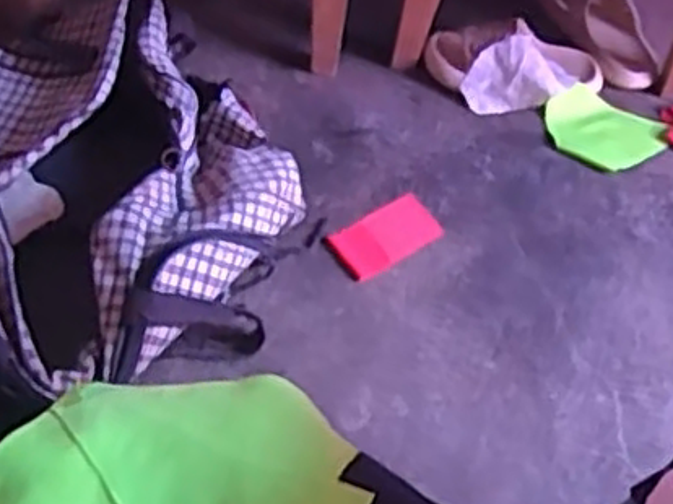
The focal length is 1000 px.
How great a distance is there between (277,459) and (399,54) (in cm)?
68.0

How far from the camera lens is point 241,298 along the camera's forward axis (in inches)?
39.26

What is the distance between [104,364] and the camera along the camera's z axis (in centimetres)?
86.3

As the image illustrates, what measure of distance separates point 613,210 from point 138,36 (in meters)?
0.559

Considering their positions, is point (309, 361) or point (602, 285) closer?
point (309, 361)

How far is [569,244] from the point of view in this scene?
1099 millimetres

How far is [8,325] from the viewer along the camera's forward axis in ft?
2.740

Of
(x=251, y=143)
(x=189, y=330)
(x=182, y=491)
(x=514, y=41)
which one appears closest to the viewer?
(x=182, y=491)

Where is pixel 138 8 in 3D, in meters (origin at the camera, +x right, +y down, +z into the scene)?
(-0.212, -0.261, 1.053)

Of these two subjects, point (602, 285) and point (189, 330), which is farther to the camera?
point (602, 285)

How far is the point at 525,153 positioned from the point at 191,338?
0.468m

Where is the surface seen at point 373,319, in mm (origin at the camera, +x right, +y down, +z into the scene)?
(36, 67, 1014)

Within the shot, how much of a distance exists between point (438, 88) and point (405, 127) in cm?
7.5

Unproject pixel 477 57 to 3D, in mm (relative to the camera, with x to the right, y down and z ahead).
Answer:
(166, -229, 1179)

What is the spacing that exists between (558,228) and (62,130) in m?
0.539

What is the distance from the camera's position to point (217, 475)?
613 mm

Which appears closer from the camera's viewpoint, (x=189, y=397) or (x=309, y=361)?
(x=189, y=397)

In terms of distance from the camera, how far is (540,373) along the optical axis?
3.292 feet

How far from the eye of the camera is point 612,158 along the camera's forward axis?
1190 millimetres

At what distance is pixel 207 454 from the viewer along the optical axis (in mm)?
620

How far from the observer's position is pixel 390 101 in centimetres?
117.5

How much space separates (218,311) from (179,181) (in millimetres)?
140

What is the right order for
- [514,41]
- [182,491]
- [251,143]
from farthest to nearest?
[514,41] > [251,143] > [182,491]
